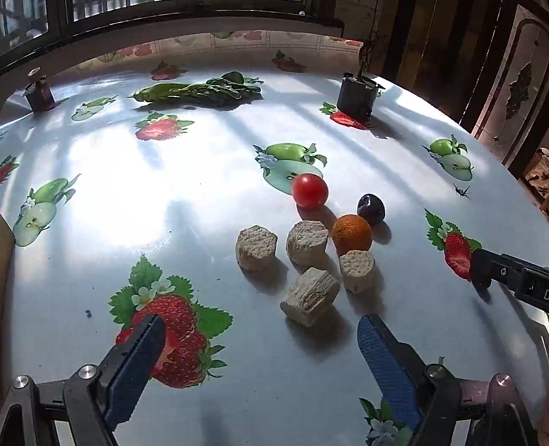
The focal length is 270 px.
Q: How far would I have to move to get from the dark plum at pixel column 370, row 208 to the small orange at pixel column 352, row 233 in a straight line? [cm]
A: Around 4.4 centimeters.
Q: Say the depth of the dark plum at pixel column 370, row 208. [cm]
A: Around 20.0 centimeters.
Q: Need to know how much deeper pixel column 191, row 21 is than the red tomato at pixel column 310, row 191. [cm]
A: Around 61.9 centimeters.
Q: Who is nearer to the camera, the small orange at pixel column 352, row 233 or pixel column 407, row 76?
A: The small orange at pixel column 352, row 233.
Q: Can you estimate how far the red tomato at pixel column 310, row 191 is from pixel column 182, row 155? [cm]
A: Around 13.3 centimeters.
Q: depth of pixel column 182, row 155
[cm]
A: Around 24.6 centimeters.
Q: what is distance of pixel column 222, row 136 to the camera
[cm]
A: Around 27.7 centimeters.
